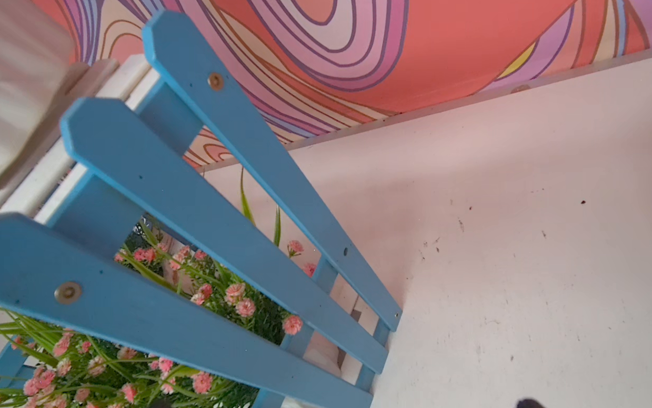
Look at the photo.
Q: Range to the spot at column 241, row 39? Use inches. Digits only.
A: 18.6
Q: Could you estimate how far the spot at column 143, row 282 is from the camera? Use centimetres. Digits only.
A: 12.9
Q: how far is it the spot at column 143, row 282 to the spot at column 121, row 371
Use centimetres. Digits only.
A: 14.8
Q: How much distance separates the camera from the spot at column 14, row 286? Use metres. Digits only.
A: 0.101
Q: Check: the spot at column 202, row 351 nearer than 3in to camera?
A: No
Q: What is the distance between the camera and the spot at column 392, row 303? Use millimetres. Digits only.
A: 314
